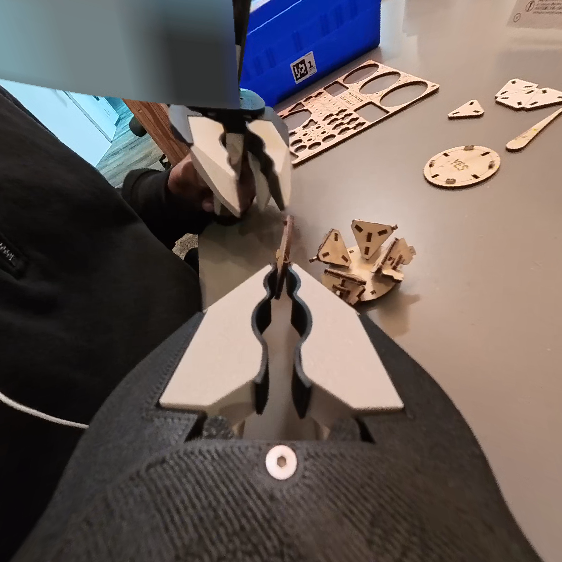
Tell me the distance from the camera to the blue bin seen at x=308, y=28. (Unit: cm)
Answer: It's roughly 40 centimeters from the lens.
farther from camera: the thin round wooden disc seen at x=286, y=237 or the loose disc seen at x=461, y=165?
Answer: the loose disc
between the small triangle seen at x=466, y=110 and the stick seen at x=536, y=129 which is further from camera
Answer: Farther: the small triangle
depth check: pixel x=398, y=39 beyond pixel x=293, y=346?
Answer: Yes
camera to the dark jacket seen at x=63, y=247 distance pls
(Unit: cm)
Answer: I'd estimate 19 centimeters.
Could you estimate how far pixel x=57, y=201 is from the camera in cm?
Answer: It's roughly 19 centimeters from the lens.
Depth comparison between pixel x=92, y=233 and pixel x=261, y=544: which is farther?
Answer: Pixel x=92, y=233 is further.
